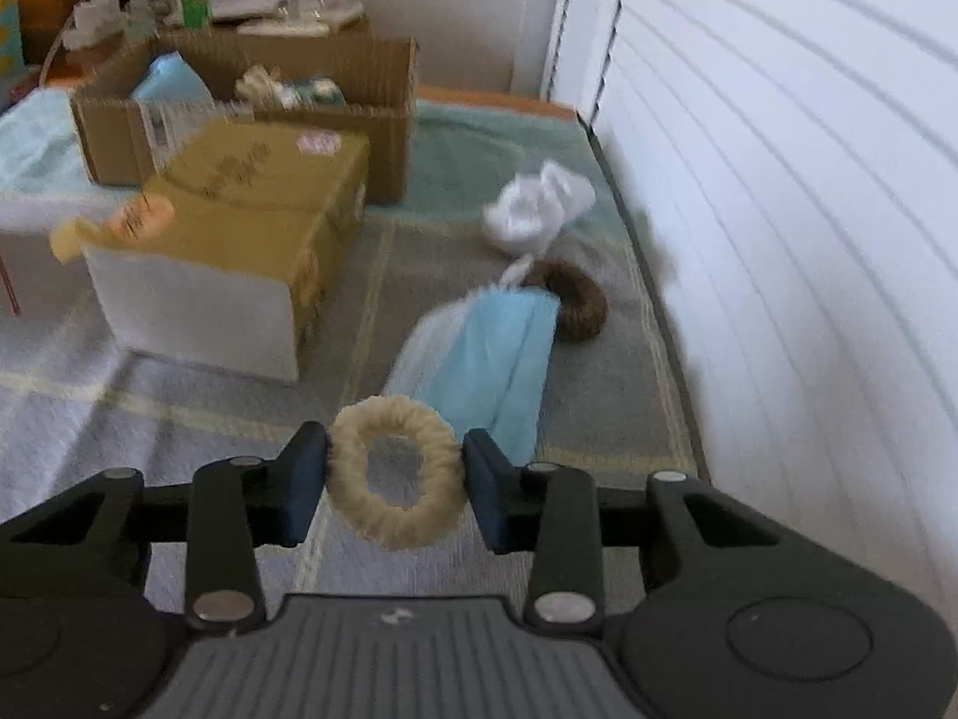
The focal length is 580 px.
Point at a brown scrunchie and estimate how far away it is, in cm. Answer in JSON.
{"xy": [581, 303], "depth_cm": 27.6}
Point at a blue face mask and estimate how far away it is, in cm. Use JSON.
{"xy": [474, 359], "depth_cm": 21.9}
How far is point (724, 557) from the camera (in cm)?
6.2
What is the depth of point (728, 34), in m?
0.243
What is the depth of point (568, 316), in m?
0.264
